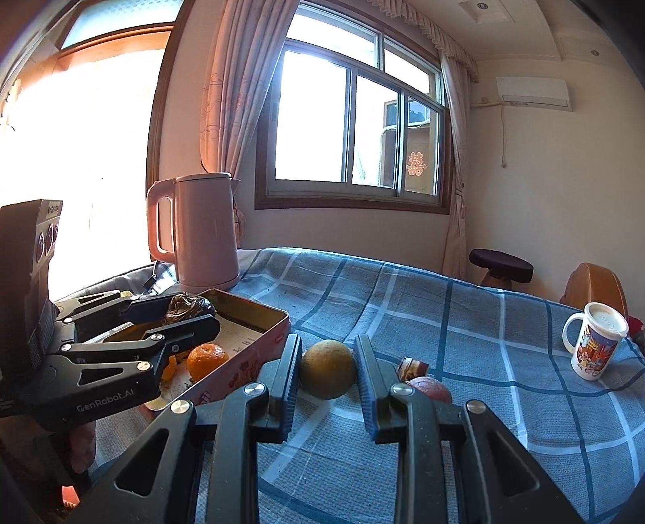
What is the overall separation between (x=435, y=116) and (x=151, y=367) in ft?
8.442

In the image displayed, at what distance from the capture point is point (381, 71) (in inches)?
51.26

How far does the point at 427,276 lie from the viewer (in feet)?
1.366

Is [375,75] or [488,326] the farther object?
[375,75]

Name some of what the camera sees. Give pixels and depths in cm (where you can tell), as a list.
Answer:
- dark fruit (188, 304): 15.1 cm
- lidded printed mug (594, 346)
- round yellow-green fruit (327, 368): 9.8 cm
- tray (249, 355): 22.7 cm

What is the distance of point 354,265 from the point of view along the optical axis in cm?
47.0

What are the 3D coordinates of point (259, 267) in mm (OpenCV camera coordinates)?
(-141, -22, 520)

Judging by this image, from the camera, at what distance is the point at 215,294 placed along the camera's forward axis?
0.351m

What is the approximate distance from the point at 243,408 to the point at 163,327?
0.091m

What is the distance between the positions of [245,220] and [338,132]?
2.738 ft

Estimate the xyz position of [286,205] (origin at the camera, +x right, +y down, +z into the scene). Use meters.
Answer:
(-0.205, -0.382, 1.261)

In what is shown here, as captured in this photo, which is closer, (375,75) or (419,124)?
(375,75)

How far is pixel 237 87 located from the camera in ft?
2.676

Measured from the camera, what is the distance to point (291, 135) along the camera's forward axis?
1.227 m

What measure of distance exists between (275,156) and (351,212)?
593mm

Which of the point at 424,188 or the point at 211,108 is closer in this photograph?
the point at 211,108

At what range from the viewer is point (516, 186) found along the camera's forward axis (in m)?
1.700

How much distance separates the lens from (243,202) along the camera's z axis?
1.122m
